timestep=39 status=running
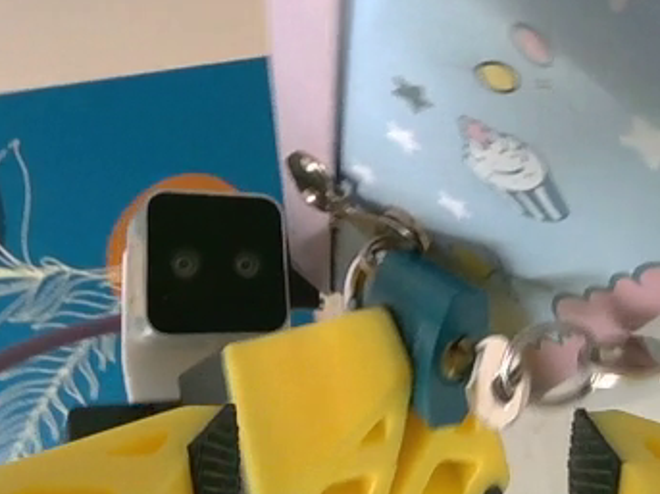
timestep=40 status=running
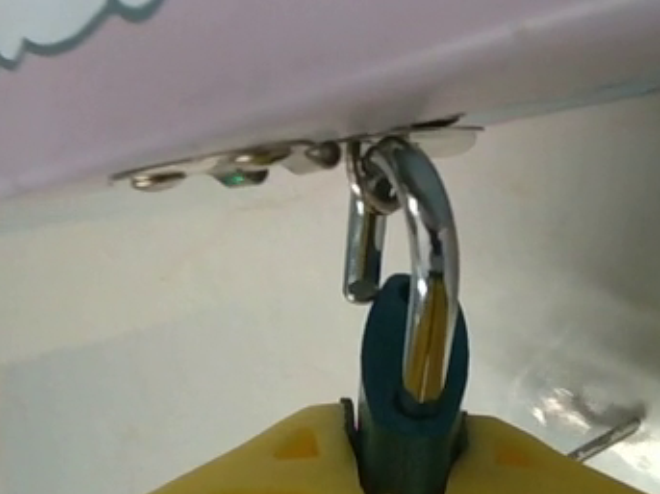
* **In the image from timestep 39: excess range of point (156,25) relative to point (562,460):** 28.7 cm
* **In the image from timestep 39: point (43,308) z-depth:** 75.4 cm
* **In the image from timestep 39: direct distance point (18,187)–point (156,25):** 20.7 cm
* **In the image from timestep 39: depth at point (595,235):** 10.0 cm
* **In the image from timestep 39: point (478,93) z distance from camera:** 9.6 cm
